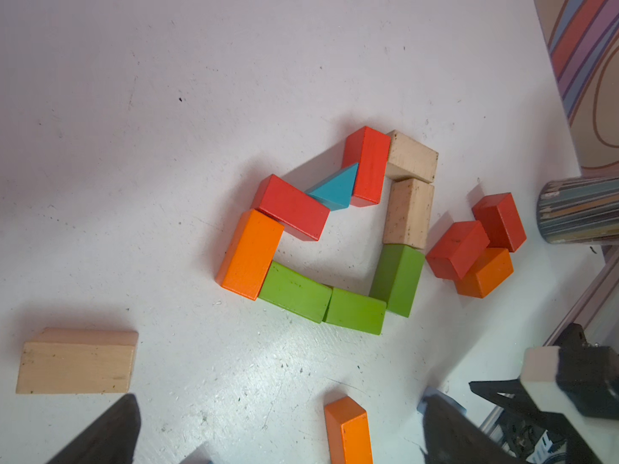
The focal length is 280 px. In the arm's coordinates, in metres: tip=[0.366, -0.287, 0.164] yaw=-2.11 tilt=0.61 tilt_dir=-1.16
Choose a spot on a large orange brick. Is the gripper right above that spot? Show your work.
Large orange brick: at (347, 422)
Going straight down, the gripper lands at: (209, 319)
Error right in the image ≈ 0.114 m
Error up in the image ≈ -0.089 m
Image right, in the arm's axes = (cos(yaw), sin(yaw)) = (cos(-2.11), sin(-2.11)) = (-0.513, -0.858)
Image up, in the arm's axes = (-sin(yaw), cos(yaw)) = (0.858, -0.513)
Move = error right × image right + error up × image up = 0.114 × (-0.513, -0.858) + (-0.089) × (0.858, -0.513) = (-0.135, -0.052) m
Target = tip + move = (0.366, -0.287) + (-0.135, -0.052) = (0.231, -0.339) m
Distance to move = √((-0.135)² + (-0.052)²) = 0.145 m
Lined up (within 0.02 m)? 0.145 ≥ 0.02, so no
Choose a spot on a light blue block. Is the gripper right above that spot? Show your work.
Light blue block: at (333, 191)
Going straight down, the gripper lands at: (209, 319)
Error right in the image ≈ 0.096 m
Error up in the image ≈ 0.097 m
Image right, in the arm's axes = (cos(yaw), sin(yaw)) = (cos(-2.11), sin(-2.11)) = (-0.513, -0.858)
Image up, in the arm's axes = (-sin(yaw), cos(yaw)) = (0.858, -0.513)
Move = error right × image right + error up × image up = 0.096 × (-0.513, -0.858) + 0.097 × (0.858, -0.513) = (0.034, -0.132) m
Target = tip + move = (0.366, -0.287) + (0.034, -0.132) = (0.400, -0.419) m
Distance to move = √(0.034² + (-0.132)²) = 0.136 m
Lined up (within 0.02 m)? 0.136 ≥ 0.02, so no
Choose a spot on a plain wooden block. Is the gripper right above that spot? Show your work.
Plain wooden block: at (70, 361)
Going straight down, the gripper lands at: (209, 319)
Error right in the image ≈ -0.087 m
Error up in the image ≈ -0.012 m
Image right, in the arm's axes = (cos(yaw), sin(yaw)) = (cos(-2.11), sin(-2.11)) = (-0.513, -0.858)
Image up, in the arm's axes = (-sin(yaw), cos(yaw)) = (0.858, -0.513)
Move = error right × image right + error up × image up = -0.087 × (-0.513, -0.858) + (-0.012) × (0.858, -0.513) = (0.034, 0.081) m
Target = tip + move = (0.366, -0.287) + (0.034, 0.081) = (0.400, -0.206) m
Distance to move = √(0.034² + 0.081²) = 0.088 m
Lined up (within 0.02 m)? 0.088 ≥ 0.02, so no
